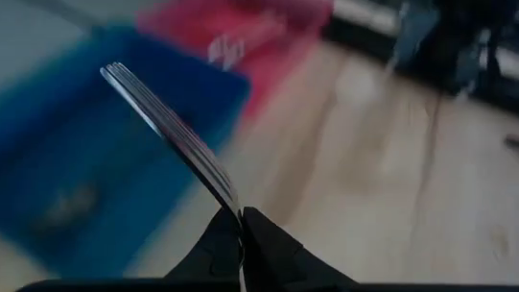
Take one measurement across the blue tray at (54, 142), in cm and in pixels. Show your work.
Physical span ≈ 18.3 cm
Edges: (18, 84), (174, 204)
Span in pixels = √((174 - 18)² + (204 - 84)²) = 197 px
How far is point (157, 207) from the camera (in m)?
0.297
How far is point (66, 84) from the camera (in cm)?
33.2
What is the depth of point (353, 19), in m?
0.533
